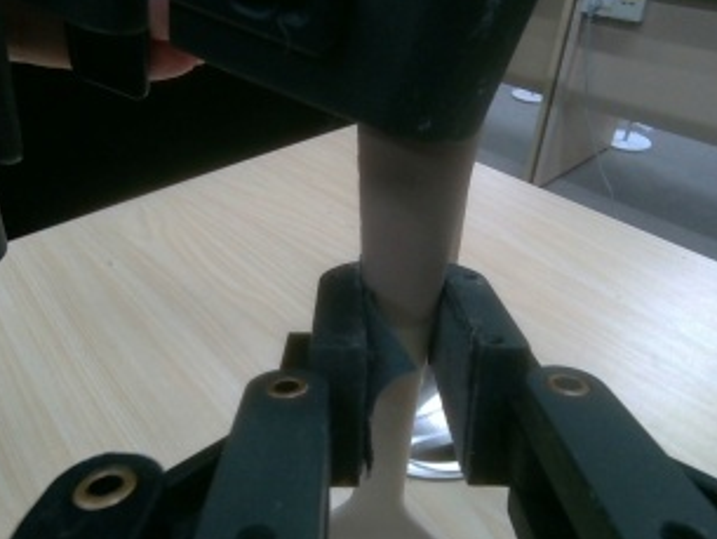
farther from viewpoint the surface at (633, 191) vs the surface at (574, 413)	surface at (633, 191)
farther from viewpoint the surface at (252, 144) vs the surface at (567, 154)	surface at (567, 154)
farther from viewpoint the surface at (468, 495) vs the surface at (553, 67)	surface at (553, 67)
